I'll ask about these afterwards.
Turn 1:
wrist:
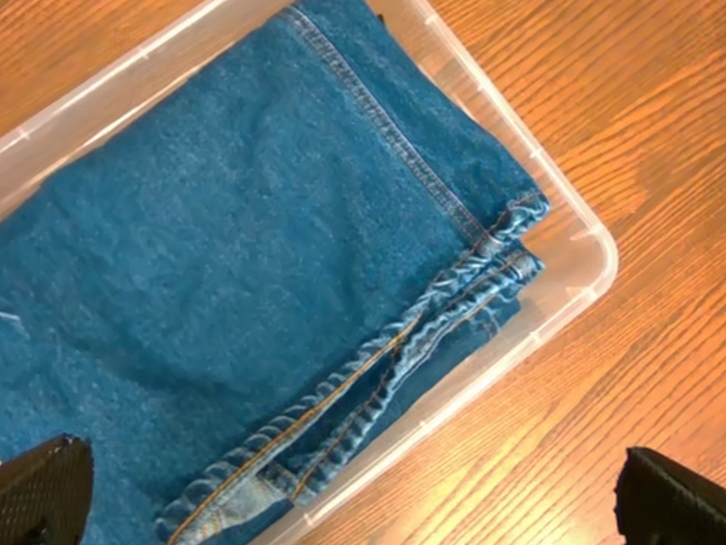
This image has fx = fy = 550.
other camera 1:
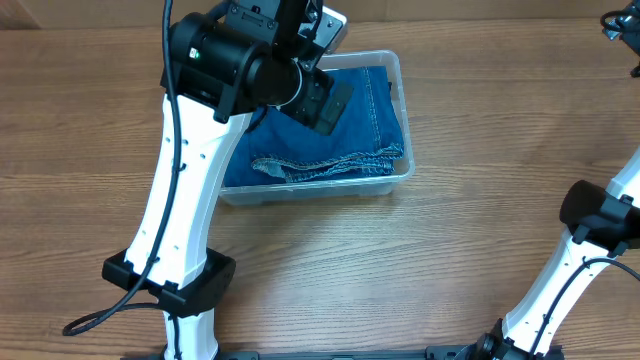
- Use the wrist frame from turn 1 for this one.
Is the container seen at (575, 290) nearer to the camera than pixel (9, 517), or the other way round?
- Pixel (9, 517).
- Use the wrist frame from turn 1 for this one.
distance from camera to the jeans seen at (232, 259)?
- 12.6 inches.
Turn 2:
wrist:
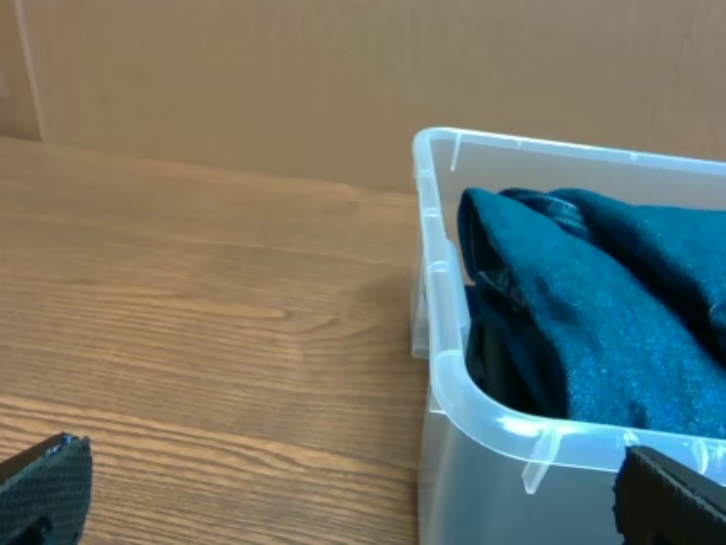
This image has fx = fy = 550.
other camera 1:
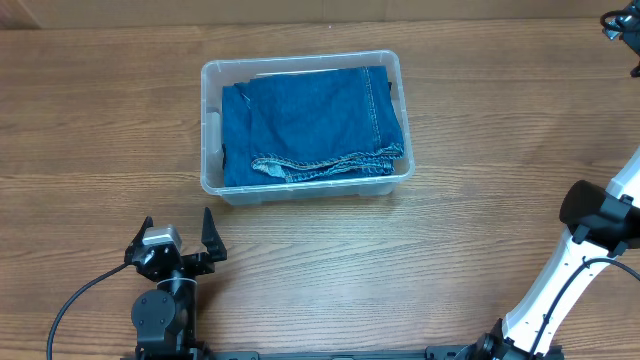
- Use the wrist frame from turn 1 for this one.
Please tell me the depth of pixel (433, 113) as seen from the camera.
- 13.1 inches.
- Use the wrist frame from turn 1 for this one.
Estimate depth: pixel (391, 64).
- 13.0 inches.
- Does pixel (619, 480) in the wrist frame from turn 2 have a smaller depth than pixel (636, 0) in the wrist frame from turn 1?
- Yes.
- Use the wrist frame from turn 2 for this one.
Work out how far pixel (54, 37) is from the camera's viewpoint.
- 23.1 inches.
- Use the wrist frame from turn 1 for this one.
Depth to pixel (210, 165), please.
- 12.7 inches.
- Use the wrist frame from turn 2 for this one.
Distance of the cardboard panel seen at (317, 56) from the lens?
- 22.3 inches.
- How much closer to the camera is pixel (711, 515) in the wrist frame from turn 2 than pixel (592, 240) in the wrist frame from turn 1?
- 9.9 inches.
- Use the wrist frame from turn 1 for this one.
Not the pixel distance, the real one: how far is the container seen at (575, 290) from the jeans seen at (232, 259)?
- 7.9 inches.
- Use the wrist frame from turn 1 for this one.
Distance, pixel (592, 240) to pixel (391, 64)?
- 6.3 inches.
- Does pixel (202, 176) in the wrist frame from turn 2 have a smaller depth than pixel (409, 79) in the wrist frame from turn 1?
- No.
